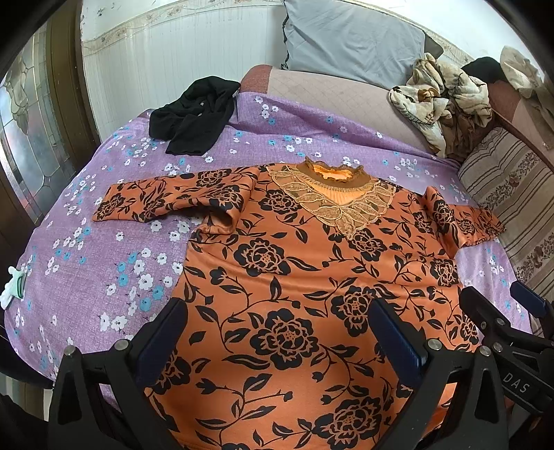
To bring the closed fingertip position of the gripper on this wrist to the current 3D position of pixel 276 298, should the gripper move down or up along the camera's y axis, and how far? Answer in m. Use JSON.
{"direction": "down", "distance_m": 0.039}

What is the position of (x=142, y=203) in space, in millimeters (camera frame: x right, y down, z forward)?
(-255, -65, 348)

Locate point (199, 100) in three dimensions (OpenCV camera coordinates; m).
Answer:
(-0.255, -0.461, 0.575)

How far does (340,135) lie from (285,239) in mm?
429

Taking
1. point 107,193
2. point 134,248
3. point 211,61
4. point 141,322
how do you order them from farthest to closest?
point 211,61, point 107,193, point 134,248, point 141,322

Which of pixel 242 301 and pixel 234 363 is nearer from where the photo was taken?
pixel 234 363

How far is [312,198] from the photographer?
0.384 meters

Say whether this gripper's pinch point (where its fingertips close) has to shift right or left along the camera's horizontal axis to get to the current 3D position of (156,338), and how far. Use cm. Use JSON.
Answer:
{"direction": "left", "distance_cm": 4.9}

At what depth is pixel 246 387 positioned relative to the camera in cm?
18.0

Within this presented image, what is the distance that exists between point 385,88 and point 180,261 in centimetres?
82.7

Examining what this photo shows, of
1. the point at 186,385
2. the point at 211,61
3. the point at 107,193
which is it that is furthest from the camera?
the point at 211,61

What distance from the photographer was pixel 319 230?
338mm

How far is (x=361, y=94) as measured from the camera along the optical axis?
52.8 centimetres

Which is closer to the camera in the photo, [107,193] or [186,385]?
[186,385]

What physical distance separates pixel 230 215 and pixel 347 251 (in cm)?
18.1

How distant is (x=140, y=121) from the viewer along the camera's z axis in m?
0.591

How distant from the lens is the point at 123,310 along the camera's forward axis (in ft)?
0.713

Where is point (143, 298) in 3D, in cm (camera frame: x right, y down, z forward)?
(-17.4, 8.1, 23.3)

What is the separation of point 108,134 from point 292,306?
1221 millimetres

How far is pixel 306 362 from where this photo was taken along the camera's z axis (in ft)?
0.655

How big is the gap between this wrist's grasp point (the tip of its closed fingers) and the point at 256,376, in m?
0.127

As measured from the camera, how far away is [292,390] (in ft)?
0.588

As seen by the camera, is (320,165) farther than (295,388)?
Yes

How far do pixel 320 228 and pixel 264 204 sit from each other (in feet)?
0.341

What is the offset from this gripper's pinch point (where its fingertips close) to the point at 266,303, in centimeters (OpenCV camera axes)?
(-1.1, 4.3, 11.2)

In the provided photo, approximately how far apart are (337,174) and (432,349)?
17.09 inches

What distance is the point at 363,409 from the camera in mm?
160
